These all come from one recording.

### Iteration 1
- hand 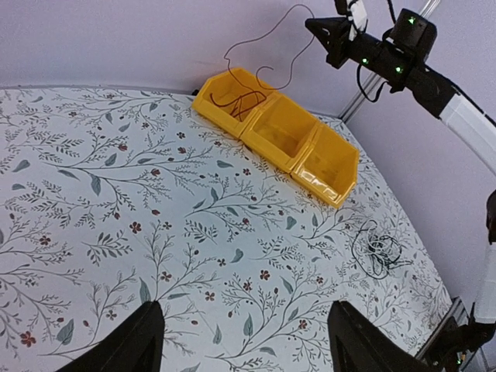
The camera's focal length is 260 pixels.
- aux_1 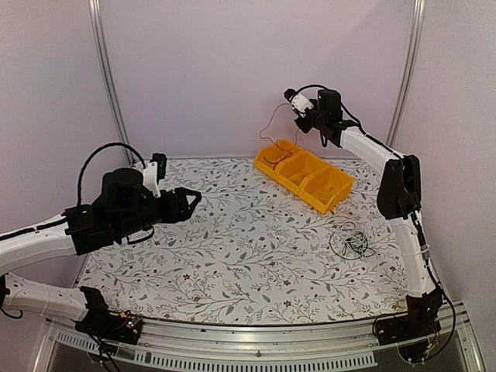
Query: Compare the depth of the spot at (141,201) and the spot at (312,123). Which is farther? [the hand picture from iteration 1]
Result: the spot at (312,123)

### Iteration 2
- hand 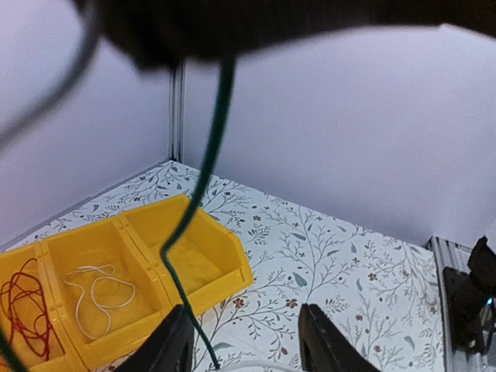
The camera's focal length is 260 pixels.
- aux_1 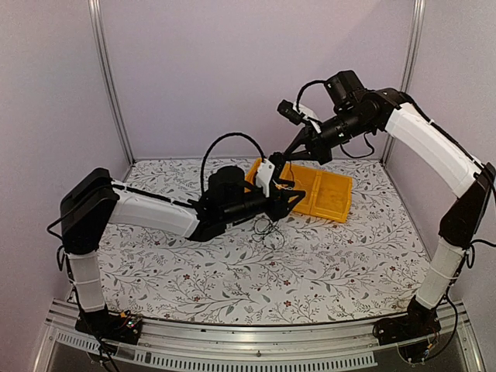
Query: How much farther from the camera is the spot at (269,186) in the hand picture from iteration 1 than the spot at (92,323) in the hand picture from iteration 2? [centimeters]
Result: 23.6 cm
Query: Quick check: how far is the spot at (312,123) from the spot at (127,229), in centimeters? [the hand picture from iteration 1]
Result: 45.9 cm
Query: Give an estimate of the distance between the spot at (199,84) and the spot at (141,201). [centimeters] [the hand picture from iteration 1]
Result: 36.7 cm
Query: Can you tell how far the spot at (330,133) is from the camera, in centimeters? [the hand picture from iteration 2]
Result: 55.3 cm
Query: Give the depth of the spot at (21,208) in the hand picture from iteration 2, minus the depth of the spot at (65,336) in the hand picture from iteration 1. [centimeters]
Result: 16.8 cm
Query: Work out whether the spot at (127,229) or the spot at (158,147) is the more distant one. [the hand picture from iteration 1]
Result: the spot at (158,147)
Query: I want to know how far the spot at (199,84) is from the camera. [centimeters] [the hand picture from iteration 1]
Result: 61.4 cm
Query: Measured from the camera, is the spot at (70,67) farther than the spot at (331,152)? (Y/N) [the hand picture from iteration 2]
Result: N
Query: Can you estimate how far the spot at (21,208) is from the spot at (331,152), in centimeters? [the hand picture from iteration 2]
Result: 65.7 cm
